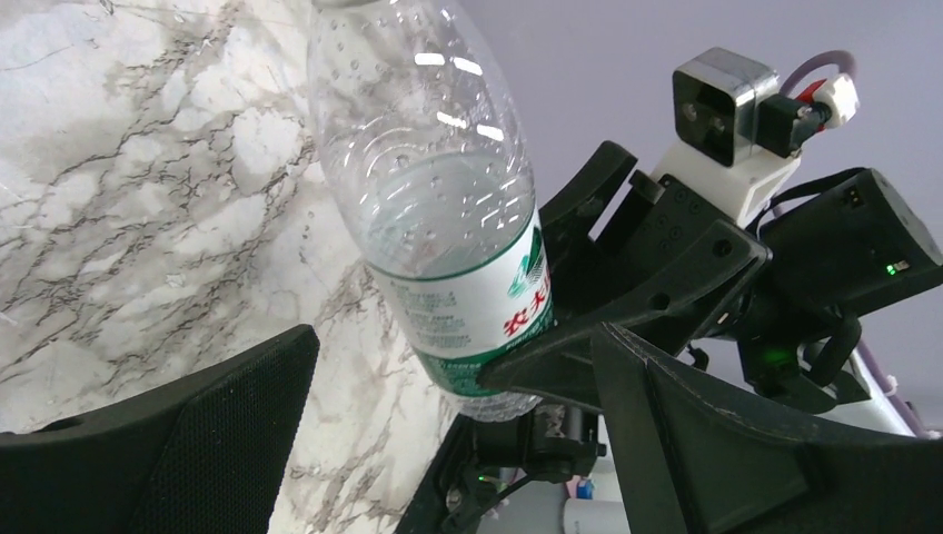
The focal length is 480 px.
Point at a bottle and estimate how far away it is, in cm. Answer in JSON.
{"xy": [420, 138], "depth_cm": 13.4}
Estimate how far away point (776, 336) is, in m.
0.295
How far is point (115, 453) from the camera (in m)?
0.066
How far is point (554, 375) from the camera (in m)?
0.209
